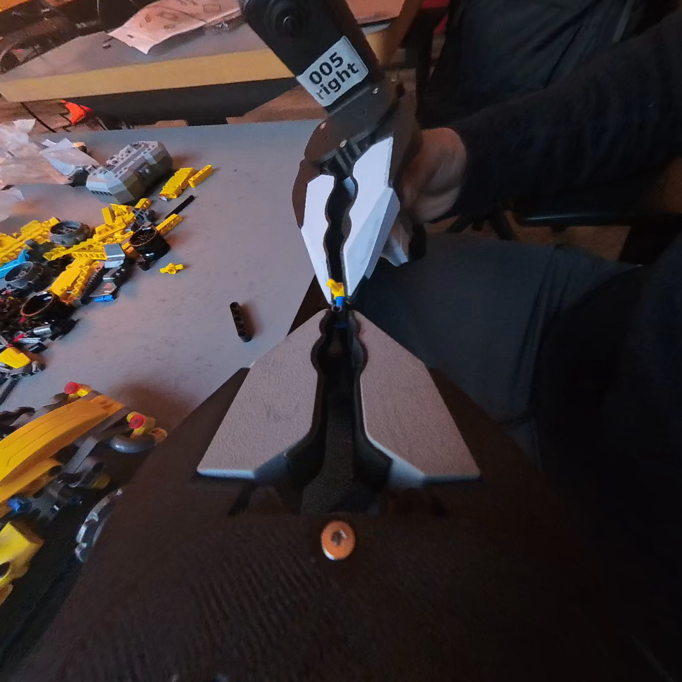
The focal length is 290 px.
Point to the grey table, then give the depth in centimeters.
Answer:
(221, 236), 30.4 centimeters

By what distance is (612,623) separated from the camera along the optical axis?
0.141 ft

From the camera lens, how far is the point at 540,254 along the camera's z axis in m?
0.329

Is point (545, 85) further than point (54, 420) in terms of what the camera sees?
Yes

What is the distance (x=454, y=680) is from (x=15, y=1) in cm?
274.3

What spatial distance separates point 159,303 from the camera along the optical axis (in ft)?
0.869

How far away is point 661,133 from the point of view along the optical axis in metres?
0.235

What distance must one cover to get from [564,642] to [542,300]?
0.320 meters

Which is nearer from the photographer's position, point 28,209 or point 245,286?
point 245,286

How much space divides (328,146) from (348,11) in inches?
2.65

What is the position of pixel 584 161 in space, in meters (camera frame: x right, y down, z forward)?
(0.216, -0.158, 0.253)

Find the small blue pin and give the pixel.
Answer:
(340, 303)

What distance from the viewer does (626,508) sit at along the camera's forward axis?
0.523 ft

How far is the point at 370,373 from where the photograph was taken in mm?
93

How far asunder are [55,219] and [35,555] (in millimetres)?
378

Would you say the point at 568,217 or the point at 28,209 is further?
the point at 28,209

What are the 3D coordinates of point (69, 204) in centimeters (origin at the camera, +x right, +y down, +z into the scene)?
(-37.9, -19.1, 40.0)

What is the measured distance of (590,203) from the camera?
0.294 meters

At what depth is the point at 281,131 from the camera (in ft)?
1.355
